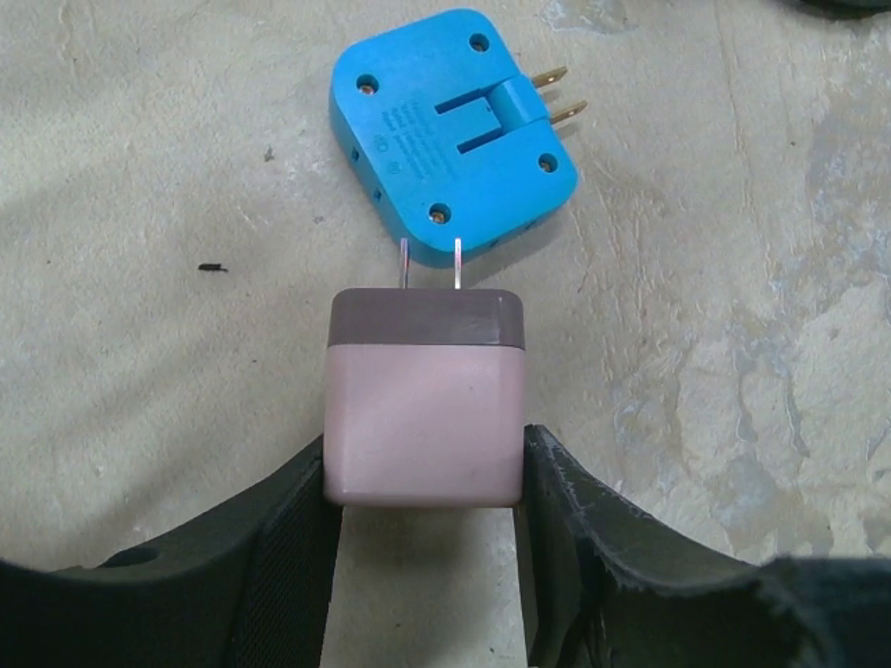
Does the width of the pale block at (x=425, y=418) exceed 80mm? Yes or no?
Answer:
No.
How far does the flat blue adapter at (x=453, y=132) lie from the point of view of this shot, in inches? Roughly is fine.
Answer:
6
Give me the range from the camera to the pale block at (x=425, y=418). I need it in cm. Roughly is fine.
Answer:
12
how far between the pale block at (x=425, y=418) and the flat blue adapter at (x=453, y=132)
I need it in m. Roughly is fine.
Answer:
0.08
